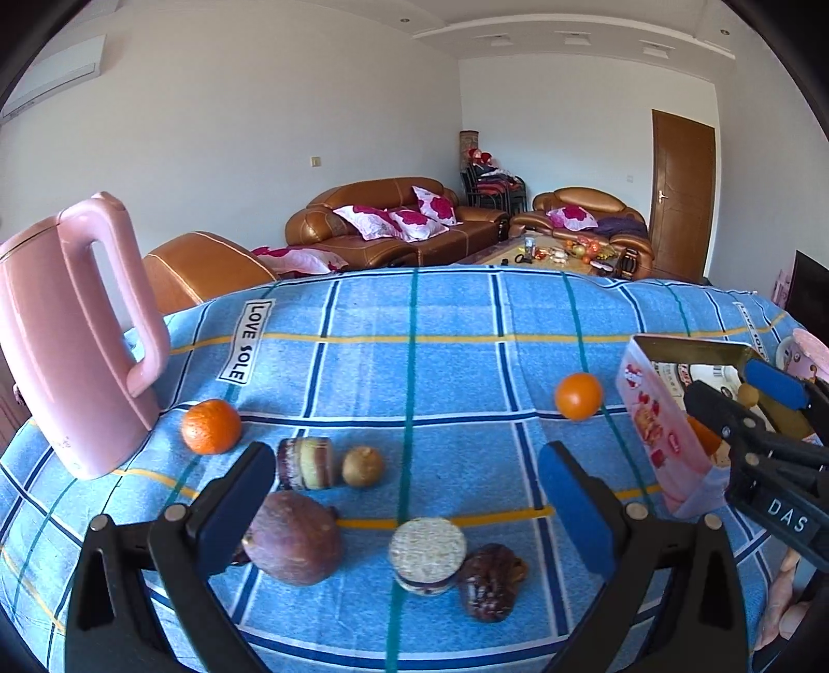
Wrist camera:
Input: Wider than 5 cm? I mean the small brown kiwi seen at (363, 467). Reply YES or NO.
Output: NO.
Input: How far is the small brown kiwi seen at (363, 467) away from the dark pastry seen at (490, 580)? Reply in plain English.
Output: The small brown kiwi seen at (363, 467) and the dark pastry seen at (490, 580) are 9.7 cm apart.
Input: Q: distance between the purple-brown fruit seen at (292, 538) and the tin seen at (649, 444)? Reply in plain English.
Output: The distance from the purple-brown fruit seen at (292, 538) to the tin seen at (649, 444) is 22.8 cm.
